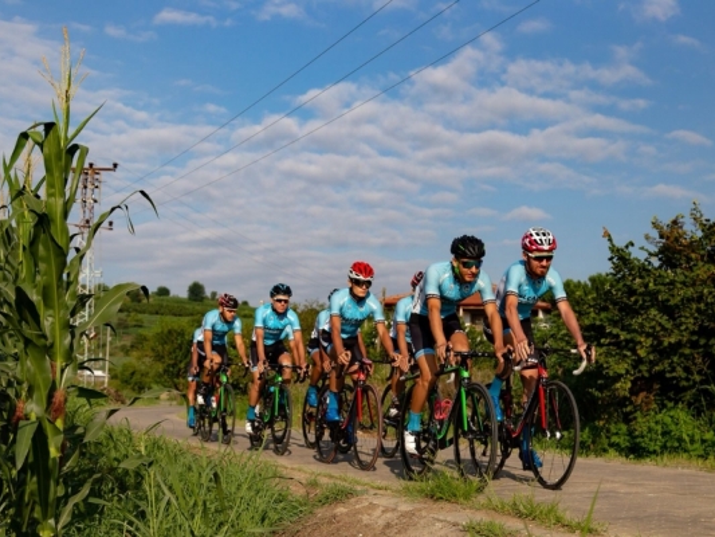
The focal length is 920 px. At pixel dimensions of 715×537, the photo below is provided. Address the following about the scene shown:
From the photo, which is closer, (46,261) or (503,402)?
(46,261)

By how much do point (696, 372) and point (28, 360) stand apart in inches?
358

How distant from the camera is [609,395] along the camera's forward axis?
41.6 ft

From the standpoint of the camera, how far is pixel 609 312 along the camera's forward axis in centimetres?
1289

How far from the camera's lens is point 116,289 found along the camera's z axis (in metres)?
6.11

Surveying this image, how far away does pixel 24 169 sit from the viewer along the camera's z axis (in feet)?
22.4

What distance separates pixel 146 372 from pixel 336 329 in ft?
94.2

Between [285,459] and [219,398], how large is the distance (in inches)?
126

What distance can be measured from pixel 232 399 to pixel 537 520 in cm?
858

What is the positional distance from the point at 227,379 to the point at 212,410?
60 centimetres

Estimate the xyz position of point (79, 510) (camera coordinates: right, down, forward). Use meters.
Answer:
(-2.41, 2.10, 7.96)

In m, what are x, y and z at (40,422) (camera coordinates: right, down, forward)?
(-1.99, 0.96, 5.77)

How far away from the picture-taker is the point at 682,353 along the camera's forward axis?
12.1 meters

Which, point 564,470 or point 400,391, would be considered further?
point 400,391

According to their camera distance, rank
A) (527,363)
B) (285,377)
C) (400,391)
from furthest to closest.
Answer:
(285,377) > (400,391) > (527,363)

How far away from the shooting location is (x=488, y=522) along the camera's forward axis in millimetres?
6210

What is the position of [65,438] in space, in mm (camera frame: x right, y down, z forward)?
(-1913, 1111, 6010)

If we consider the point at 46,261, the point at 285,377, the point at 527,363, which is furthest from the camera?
the point at 285,377

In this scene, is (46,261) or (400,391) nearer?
(46,261)

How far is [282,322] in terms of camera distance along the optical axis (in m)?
13.4

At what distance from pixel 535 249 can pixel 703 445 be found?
15.3 ft

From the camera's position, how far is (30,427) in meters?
5.43

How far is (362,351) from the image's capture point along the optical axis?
1170 centimetres
